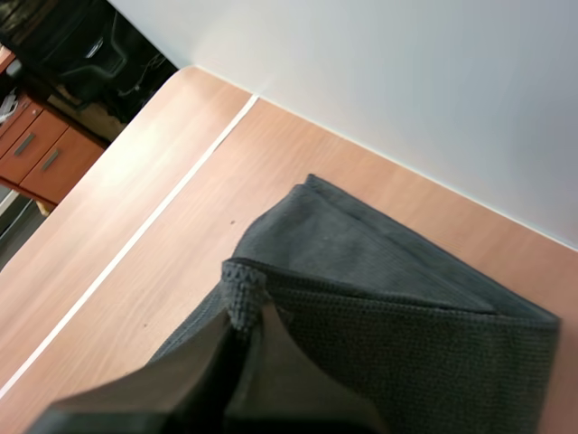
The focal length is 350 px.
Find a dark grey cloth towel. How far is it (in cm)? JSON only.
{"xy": [450, 353], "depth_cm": 15.7}
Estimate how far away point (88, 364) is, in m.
0.333
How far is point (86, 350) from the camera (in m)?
0.344
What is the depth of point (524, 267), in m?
0.184
